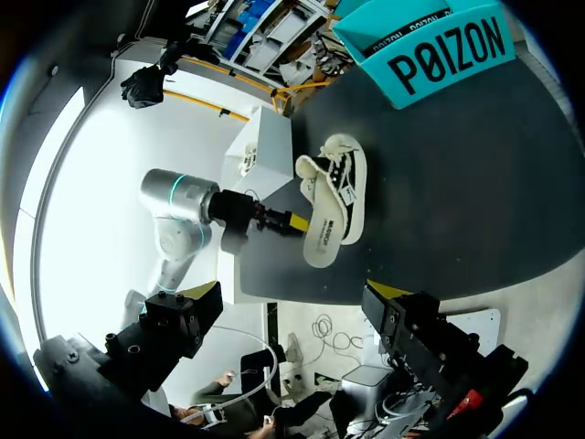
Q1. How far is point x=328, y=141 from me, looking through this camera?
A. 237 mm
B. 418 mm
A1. B

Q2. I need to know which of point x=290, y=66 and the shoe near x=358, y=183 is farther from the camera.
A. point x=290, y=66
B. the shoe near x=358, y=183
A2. A

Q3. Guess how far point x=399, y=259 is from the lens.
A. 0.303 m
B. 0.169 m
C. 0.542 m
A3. A

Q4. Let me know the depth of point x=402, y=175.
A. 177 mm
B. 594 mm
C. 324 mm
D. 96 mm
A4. C

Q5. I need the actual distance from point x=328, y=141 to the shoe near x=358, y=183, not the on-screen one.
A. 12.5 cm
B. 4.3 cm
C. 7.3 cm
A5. A

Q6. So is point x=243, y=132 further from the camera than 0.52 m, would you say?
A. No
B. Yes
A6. B

